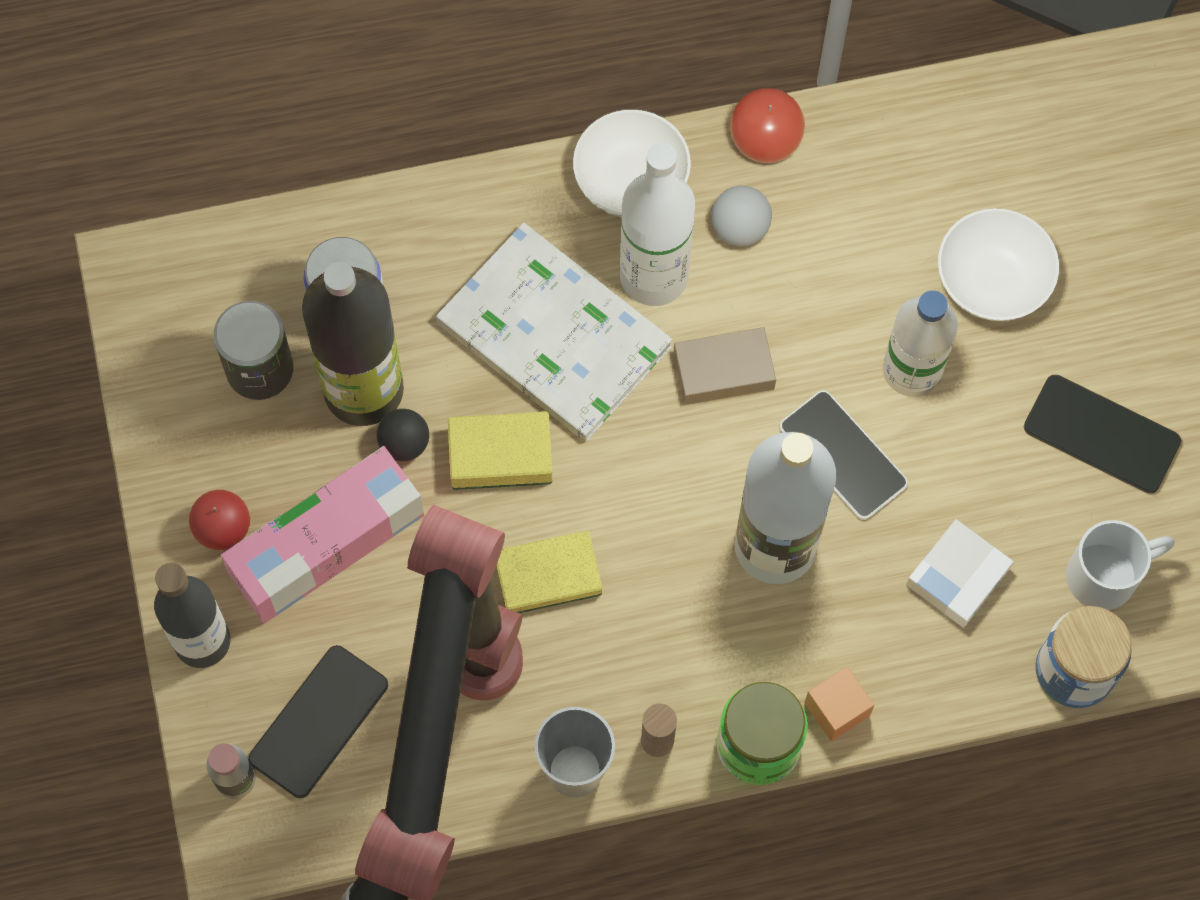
Give an estimate of the overall length of the phone at (x=318, y=721). I need it in m. Answer: Maybe 0.16 metres.
Width of the phone at (x=318, y=721) please. I need it in m. Answer: Roughly 0.07 metres.
Can you estimate how wide the box at (x=724, y=366) actually is (m)? Answer: It's about 0.07 metres across.
Distance of the bottle at (x=656, y=231) from the lens (m)? Answer: It's roughly 2.79 metres from the lens.
What length does the box at (x=724, y=366) have (m)? Answer: It's 0.10 metres long.
